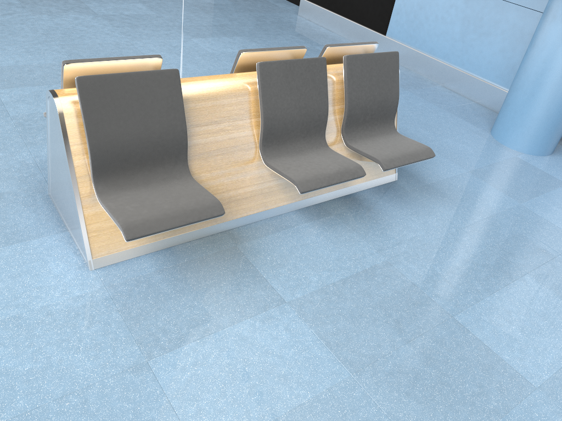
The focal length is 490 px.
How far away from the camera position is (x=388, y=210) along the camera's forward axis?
331 centimetres

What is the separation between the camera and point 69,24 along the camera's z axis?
5430mm

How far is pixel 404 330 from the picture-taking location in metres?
2.43

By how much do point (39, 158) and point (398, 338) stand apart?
97.7 inches

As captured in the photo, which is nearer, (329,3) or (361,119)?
(361,119)

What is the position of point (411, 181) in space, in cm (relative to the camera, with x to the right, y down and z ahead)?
(99, -22, 370)

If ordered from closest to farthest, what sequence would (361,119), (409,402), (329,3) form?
(409,402) < (361,119) < (329,3)

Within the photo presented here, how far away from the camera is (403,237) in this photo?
121 inches

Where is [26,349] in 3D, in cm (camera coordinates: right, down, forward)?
(-105, 57, 201)

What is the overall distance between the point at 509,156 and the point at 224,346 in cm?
334

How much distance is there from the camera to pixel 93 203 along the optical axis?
7.73 ft

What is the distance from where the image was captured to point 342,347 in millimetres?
2275

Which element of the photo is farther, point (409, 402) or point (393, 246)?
point (393, 246)

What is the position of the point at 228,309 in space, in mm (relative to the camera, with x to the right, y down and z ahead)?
(-257, 480, 2358)

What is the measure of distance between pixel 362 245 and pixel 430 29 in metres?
3.81

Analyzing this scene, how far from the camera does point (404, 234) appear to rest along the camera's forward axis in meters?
3.11

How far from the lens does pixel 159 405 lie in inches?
74.7

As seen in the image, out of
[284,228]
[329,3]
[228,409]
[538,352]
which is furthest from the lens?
[329,3]

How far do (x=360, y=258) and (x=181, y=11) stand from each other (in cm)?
509

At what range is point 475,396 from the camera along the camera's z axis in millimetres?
2170

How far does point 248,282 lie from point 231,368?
1.78 ft

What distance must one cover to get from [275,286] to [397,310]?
2.12 ft

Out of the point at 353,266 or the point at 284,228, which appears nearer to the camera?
the point at 353,266
